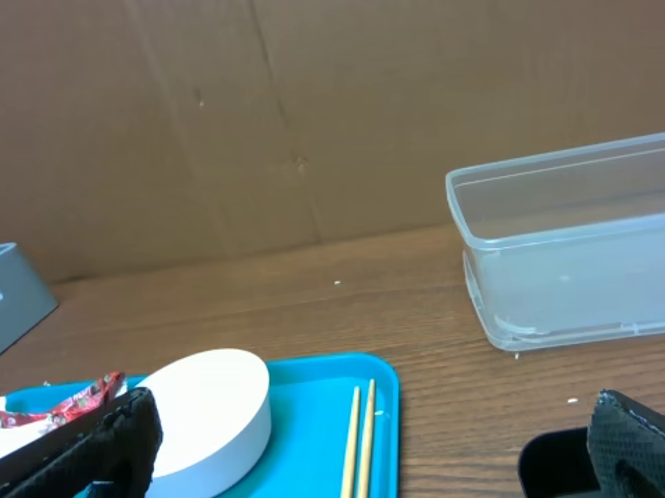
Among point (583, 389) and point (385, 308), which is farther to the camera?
point (385, 308)

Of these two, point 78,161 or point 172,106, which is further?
point 78,161

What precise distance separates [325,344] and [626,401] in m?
0.368

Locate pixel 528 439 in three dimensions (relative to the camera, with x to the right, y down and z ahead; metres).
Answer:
(0.129, 0.126, 0.286)

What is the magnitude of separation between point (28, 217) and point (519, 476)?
76.0cm

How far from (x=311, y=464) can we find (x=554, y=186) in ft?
1.198

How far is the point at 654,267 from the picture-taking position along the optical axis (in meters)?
0.315

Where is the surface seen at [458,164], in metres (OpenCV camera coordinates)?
(0.168, -0.112, 0.581)

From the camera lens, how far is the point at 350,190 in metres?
0.620

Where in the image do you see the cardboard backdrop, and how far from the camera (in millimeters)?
(210, 125), 605 millimeters

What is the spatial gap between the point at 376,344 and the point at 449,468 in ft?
0.484

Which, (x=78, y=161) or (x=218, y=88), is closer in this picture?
(x=218, y=88)

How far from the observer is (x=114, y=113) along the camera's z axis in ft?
2.024

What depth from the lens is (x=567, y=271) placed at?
12.74 inches

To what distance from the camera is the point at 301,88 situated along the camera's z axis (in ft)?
1.854

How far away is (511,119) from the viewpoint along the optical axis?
545 mm

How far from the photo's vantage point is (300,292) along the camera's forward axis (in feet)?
1.792

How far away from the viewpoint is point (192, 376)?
0.368m
